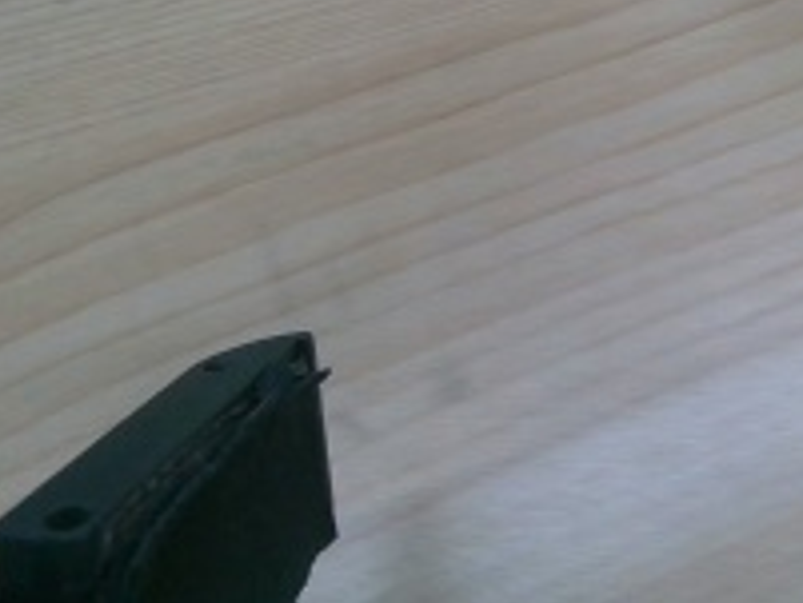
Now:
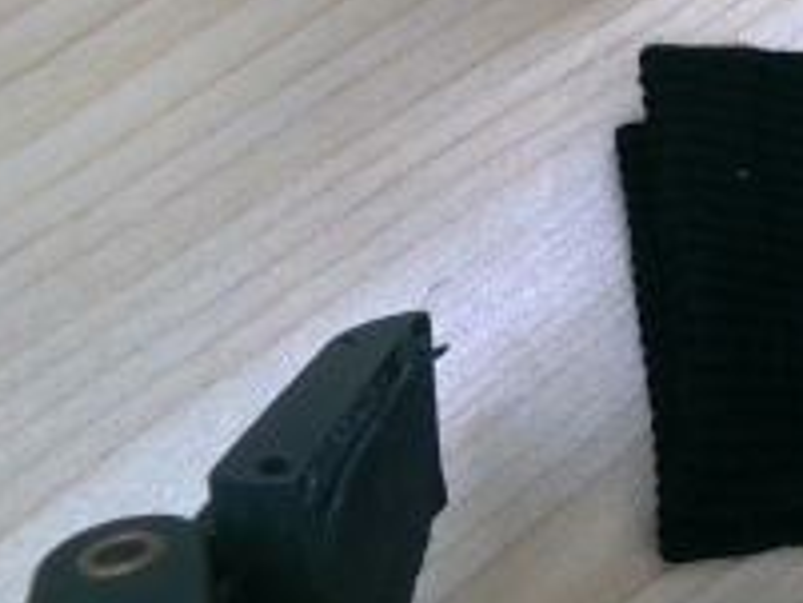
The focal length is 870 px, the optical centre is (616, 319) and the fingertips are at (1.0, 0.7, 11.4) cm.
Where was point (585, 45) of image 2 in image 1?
out of view
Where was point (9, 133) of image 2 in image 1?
[590, 103]
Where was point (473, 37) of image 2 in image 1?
out of view
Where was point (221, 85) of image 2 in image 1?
[771, 103]
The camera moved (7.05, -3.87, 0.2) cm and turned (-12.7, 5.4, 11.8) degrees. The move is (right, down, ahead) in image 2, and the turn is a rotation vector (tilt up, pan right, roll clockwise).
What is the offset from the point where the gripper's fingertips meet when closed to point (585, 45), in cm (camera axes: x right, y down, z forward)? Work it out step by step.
Same point in image 1: out of view, so can't triangulate
Depth by eye ≈ 15.4 cm
Right of the camera = (x − centre x) × depth / focal length = (585 − 616) × 15.4 / 870 = -0.5 cm
Down from the camera = (y − centre y) × depth / focal length = (45 − 319) × 15.4 / 870 = -4.9 cm
From the fingertips = (right, down, depth) − fingertips = (-0.5, -4.9, 15.4) − (1.0, 0.7, 11.4) = (-1.5, -5.6, 4.0) cm
Would closing now pinch that exact spot? no
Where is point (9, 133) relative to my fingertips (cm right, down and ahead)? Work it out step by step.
Same point in image 1: (590, 103)
Lens distortion: small
With the camera's turn undone = (590, 103) rotated by (12.7, -5.4, -11.8) degrees = (433, -99)
Disparity in x = 433 − 9 = 424 px
Pixels from centre = 433 − 616 = -183 px
Depth = (focal length × move right − pixels from centre × move ahead) / disparity = (870 × 7.05 − (-183) × 0.2) / 424 = (6133.5 − (-36.6)) / 424 = 6170.1 / 424 = 14.6 cm
Right of the camera = (x − centre x) × depth / focal length = (9 − 616) × 14.6 / 870 = -10.2 cm
Down from the camera = (y − centre y) × depth / focal length = (133 − 319) × 14.6 / 870 = -3.1 cm
From the fingertips = (right, down, depth) − fingertips = (-10.2, -3.1, 14.6) − (1.0, 0.7, 11.4) = (-11.2, -3.8, 3.2) cm
Would closing now pinch that exact spot? no
